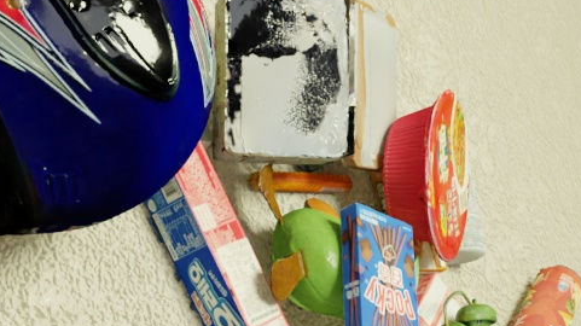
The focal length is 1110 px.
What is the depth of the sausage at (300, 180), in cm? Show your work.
Endpoints: (248, 180), (352, 184)
Physical size ~ 11.4 cm
Size in pixels = sqrt((352 - 248)**2 + (184 - 180)**2) = 104 px
Distance = focal length * physical size / size in pixels = 1110 * 11.4 / 104 = 121.7 cm
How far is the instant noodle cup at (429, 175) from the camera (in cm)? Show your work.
Endpoints: (441, 93), (448, 262)
Physical size ~ 19.2 cm
Size in pixels = sqrt((448 - 441)**2 + (262 - 93)**2) = 169 px
Distance = focal length * physical size / size in pixels = 1110 * 19.2 / 169 = 126.1 cm
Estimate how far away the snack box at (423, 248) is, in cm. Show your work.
Endpoints: (369, 175), (440, 273)
Physical size ~ 14.4 cm
Size in pixels = sqrt((440 - 369)**2 + (273 - 175)**2) = 121 px
Distance = focal length * physical size / size in pixels = 1110 * 14.4 / 121 = 132.1 cm
